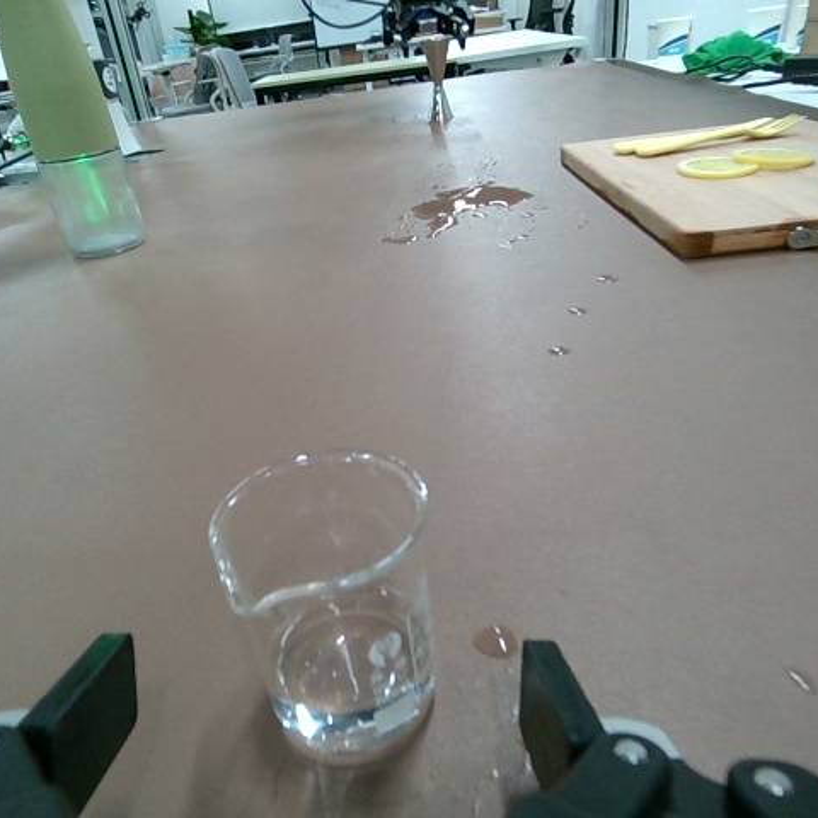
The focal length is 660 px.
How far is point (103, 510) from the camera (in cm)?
25.4
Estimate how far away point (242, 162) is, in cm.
92.9
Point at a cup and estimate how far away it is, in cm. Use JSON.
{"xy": [317, 535], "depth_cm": 19.7}
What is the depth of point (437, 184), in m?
0.659
